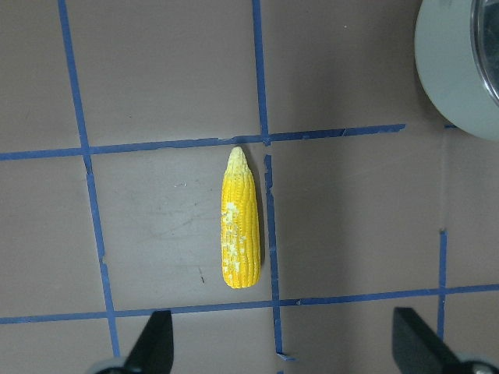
Q1. Is the corn on the left or right of the gripper as seen in the photo?
A) left
B) right
A1. A) left

Q2. how far is the corn in front of gripper along the direction its pointing
A) 302 mm
B) 83 mm
C) 158 mm
D) 578 mm
A2. A) 302 mm

